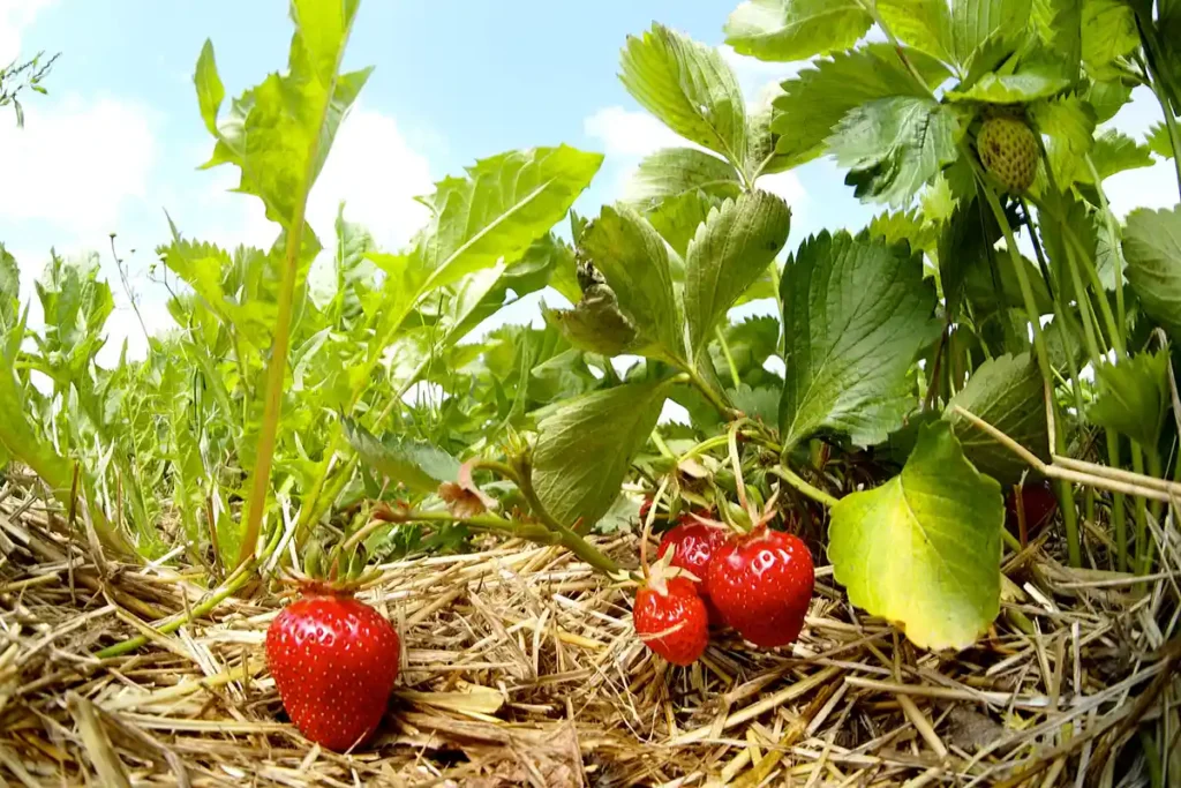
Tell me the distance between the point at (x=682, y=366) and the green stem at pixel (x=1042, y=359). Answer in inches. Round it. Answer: approximately 4 inches
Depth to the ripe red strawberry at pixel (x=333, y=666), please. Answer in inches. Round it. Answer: approximately 14 inches
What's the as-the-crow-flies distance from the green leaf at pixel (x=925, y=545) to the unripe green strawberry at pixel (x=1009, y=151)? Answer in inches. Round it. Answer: approximately 4 inches
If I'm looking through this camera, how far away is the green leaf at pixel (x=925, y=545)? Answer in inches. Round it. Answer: approximately 13 inches
